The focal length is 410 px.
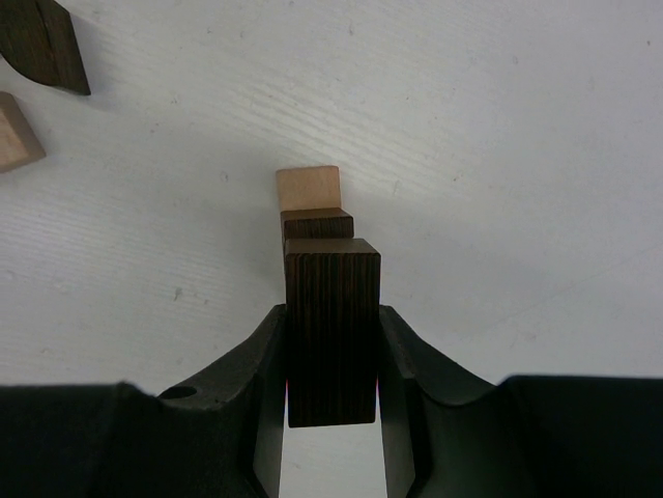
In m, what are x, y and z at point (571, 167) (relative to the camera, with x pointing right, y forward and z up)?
(0.133, 0.232, 0.050)

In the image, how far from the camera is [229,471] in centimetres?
6.1

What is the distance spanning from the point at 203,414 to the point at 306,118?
0.176 m

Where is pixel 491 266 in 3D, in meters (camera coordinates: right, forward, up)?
(0.089, 0.238, -0.006)

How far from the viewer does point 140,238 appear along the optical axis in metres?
0.198

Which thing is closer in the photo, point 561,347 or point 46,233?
point 46,233

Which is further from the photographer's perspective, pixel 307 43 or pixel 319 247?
pixel 307 43

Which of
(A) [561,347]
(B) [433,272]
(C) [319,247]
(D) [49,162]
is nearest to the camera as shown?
(C) [319,247]

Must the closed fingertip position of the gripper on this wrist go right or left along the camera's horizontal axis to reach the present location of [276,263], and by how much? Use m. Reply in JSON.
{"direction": "left", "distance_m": 0.032}

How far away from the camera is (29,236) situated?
7.41 inches

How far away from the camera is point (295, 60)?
0.628ft

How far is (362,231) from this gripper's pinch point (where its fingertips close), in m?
0.077

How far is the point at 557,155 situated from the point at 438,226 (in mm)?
80

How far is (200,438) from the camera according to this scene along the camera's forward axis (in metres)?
0.050

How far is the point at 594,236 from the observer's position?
24.6cm

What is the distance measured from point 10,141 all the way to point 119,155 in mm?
40

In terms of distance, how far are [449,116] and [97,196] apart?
0.178 meters

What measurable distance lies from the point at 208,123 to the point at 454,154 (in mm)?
126

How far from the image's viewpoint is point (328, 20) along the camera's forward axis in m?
0.190

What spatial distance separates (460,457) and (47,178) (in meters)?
0.208

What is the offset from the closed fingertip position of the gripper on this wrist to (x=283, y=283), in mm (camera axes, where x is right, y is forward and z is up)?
(-29, 68, 3)

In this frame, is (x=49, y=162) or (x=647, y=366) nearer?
(x=49, y=162)

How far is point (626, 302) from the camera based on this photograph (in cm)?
26.2

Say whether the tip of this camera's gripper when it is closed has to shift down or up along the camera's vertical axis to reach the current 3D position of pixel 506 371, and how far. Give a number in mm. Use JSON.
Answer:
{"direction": "down", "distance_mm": 56}

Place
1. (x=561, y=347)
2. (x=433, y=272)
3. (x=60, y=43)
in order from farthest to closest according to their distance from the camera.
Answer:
1. (x=561, y=347)
2. (x=433, y=272)
3. (x=60, y=43)

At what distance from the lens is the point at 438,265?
0.759ft

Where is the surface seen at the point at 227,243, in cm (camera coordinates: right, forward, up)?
(-5.7, 20.6, 0.6)
